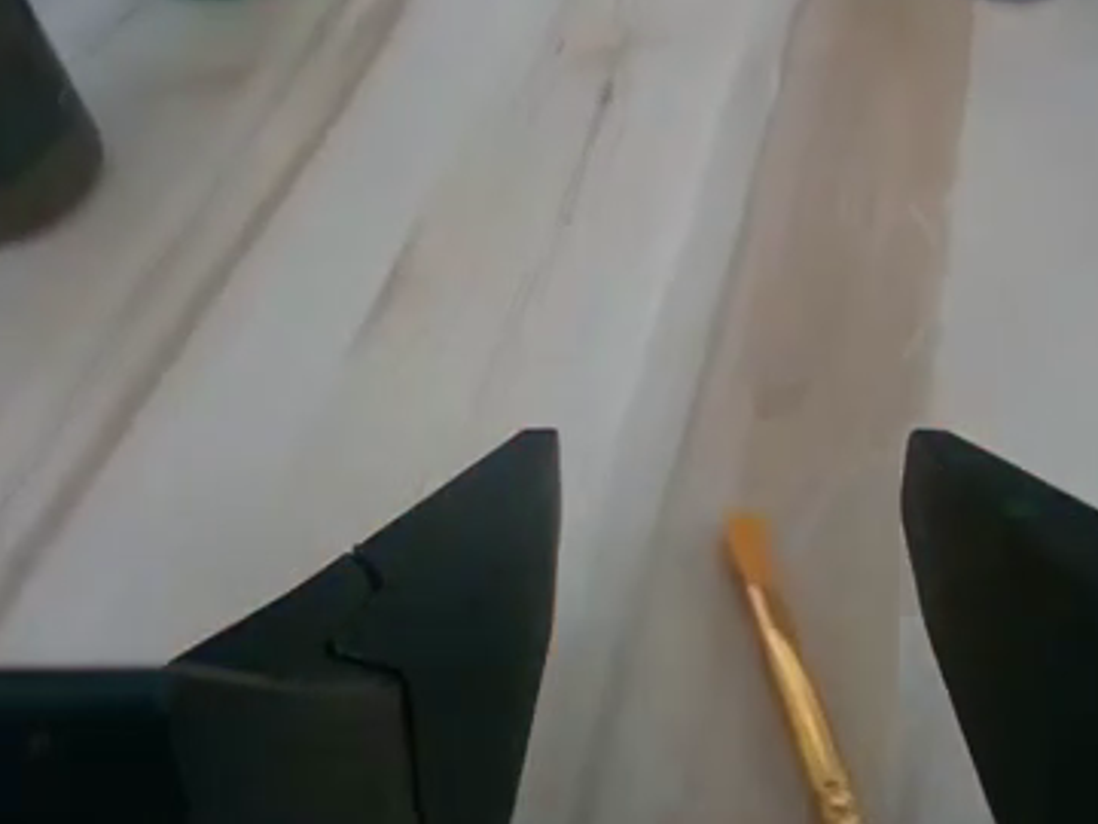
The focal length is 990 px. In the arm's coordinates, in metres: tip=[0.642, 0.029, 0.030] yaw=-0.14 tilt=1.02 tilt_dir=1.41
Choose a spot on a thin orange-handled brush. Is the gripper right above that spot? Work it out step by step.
Thin orange-handled brush: pixel (748, 535)
Going straight down, the gripper lands at: (730, 578)
Offset right in the image ≈ 0.003 m
Offset up in the image ≈ 0.006 m
Image right, in the arm's axes = (cos(yaw), sin(yaw)) = (cos(-0.14), sin(-0.14)) = (0.990, -0.140)
Image up, in the arm's axes = (-sin(yaw), cos(yaw)) = (0.140, 0.990)
Move = offset right × image right + offset up × image up = 0.003 × (0.990, -0.140) + 0.006 × (0.140, 0.990) = (0.004, 0.006) m
New position = tip + move = (0.642, 0.029) + (0.004, 0.006) = (0.646, 0.035) m
Length of the move = √(0.004² + 0.006²) = 0.007 m
Lined up (within 0.02 m)? 0.007 < 0.02, so yes
